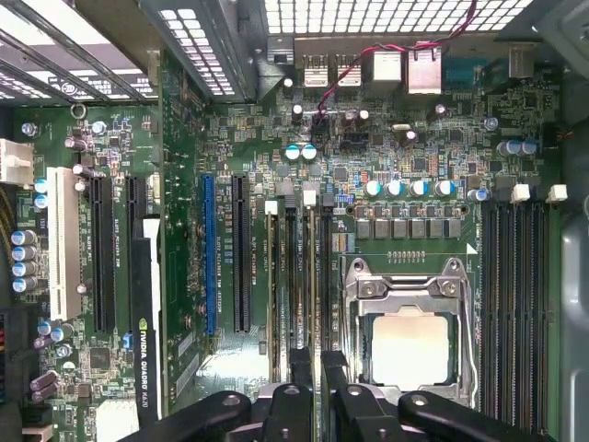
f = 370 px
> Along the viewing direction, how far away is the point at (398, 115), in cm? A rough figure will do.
21 cm
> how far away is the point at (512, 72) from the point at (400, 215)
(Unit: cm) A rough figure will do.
9 cm
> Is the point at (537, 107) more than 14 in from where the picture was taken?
no
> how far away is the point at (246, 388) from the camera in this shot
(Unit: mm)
215 mm
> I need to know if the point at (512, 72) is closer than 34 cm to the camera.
yes
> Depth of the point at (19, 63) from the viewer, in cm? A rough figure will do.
16 cm
